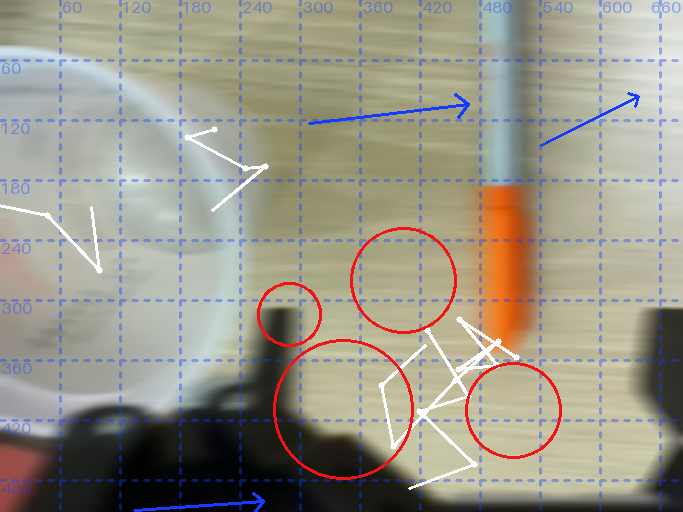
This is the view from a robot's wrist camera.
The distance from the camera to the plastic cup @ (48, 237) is 225 mm.
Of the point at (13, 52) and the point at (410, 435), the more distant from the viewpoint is the point at (410, 435).
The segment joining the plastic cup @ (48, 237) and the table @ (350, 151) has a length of 108 mm.
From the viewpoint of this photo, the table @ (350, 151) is 261 mm away.
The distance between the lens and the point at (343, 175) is 264 mm.
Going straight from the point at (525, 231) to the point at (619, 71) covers 64 mm.
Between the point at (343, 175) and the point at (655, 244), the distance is 119 mm.
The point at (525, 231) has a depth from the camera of 267 mm.
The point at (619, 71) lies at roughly 247 mm from the camera.
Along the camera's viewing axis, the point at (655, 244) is 265 mm out.
